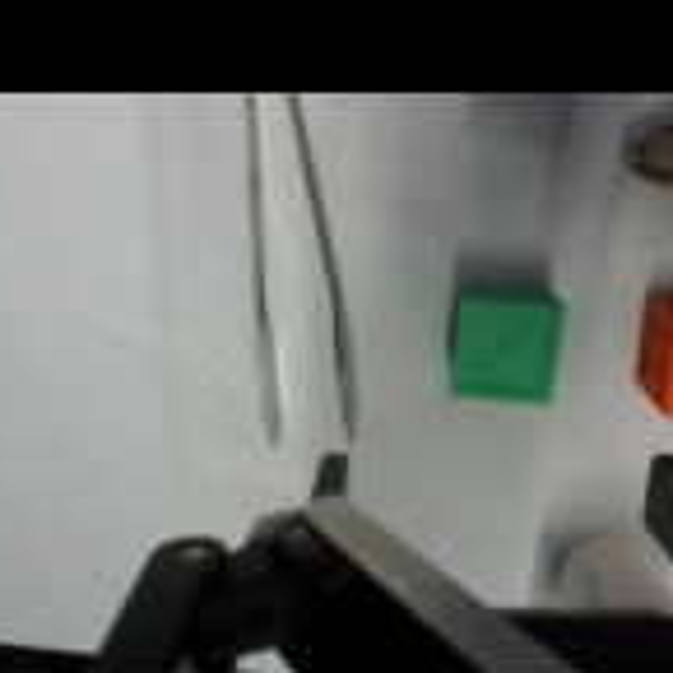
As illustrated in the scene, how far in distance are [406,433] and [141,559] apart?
236 millimetres

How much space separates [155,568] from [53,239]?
1.101 ft

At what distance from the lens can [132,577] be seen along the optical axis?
0.443m

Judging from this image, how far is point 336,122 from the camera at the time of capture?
0.331 metres

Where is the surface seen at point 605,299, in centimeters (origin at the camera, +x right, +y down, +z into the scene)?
(16.0, -2.2, 32.4)

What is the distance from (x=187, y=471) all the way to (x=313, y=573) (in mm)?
335

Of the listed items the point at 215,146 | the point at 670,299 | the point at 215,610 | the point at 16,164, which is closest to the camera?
the point at 215,610

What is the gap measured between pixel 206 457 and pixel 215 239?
15.3 cm

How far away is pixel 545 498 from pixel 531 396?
4.26 inches

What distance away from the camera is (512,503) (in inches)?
14.45

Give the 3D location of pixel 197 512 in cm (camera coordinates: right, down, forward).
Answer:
(-10.3, 13.2, 41.6)

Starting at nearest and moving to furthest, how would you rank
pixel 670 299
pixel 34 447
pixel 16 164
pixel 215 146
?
pixel 670 299
pixel 215 146
pixel 16 164
pixel 34 447

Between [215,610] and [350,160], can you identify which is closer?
[215,610]

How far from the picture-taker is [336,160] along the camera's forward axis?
335mm

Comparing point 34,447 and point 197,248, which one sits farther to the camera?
point 34,447

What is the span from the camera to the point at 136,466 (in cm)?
41.5

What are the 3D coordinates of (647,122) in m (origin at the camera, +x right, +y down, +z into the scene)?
(0.167, -0.114, 0.299)

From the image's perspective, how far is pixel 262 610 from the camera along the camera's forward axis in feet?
0.331

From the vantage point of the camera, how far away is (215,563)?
0.321 ft

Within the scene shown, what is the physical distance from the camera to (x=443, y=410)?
0.360m

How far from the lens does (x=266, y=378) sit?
0.376m

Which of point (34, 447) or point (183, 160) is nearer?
point (183, 160)

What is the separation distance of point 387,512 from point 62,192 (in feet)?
0.964
